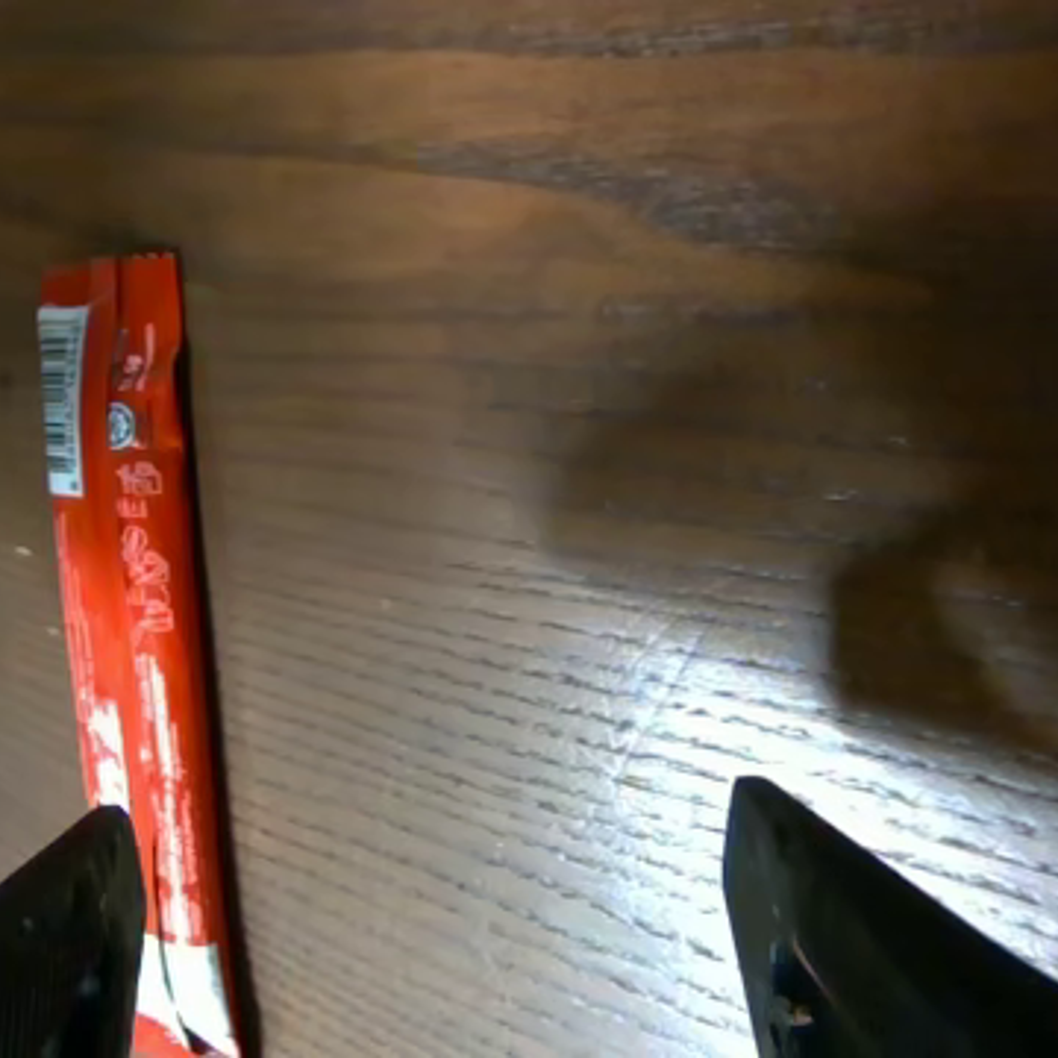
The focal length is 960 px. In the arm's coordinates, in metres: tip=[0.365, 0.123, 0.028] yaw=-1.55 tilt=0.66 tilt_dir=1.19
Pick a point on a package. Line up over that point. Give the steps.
Package: pixel (113, 298)
Spot straight below the gripper: (585, 742)
Error right in the image ≈ -0.085 m
Error up in the image ≈ 0.060 m
Image right, in the arm's axes = (cos(yaw), sin(yaw)) = (cos(-1.55), sin(-1.55)) = (0.021, -1.000)
Image up, in the arm's axes = (-sin(yaw), cos(yaw)) = (1.000, 0.021)
Move = error right × image right + error up × image up = -0.085 × (0.021, -1.000) + 0.060 × (1.000, 0.021) = (0.058, 0.086) m
New position = tip + move = (0.365, 0.123) + (0.058, 0.086) = (0.423, 0.209) m
Distance to move = √(0.058² + 0.086²) = 0.104 m
Lined up already (within 0.02 m)? 0.104 ≥ 0.02, so no
